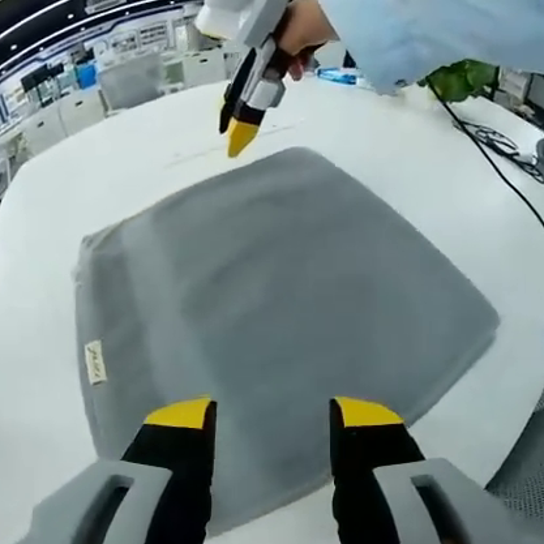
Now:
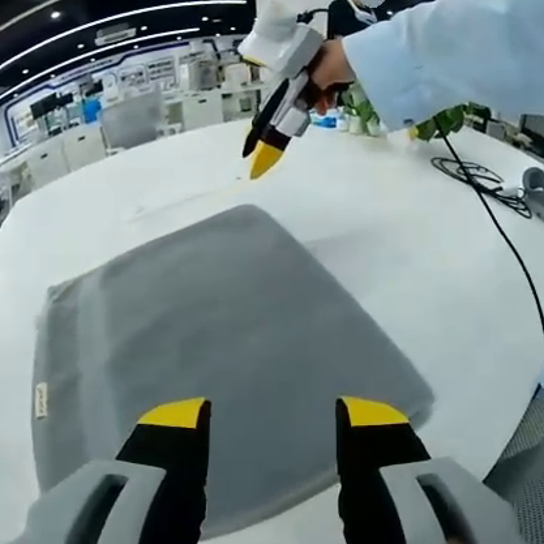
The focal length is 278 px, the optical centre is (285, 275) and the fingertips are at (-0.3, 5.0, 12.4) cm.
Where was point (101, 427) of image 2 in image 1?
[182, 383]
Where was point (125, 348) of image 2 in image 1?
[191, 295]
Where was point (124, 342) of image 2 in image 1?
[189, 288]
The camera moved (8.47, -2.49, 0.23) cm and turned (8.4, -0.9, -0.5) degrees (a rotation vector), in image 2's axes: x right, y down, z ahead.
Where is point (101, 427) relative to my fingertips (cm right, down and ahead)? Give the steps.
Match in image 1: (182, 383)
Lens distortion: too large to triangulate
Depth by eye ≈ 17.6 cm
Right of the camera ≈ -16.1 cm
Down from the camera ≈ 13.3 cm
Offset = (right, down, depth) - fingertips = (-16.1, 13.3, 17.6) - (-0.3, 5.0, 12.4) = (-15.8, 8.3, 5.2) cm
If I closed now, would that point be between the fingertips? no
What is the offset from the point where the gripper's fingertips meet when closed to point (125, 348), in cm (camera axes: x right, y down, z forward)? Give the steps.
Match in image 1: (191, 295)
Lens distortion: too large to triangulate
Depth by eye ≈ 23.9 cm
Right of the camera ≈ -16.0 cm
Down from the camera ≈ 7.3 cm
Offset = (right, down, depth) - fingertips = (-16.0, 7.3, 23.9) - (-0.3, 5.0, 12.4) = (-15.7, 2.3, 11.5) cm
If I closed now, would that point be between the fingertips? no
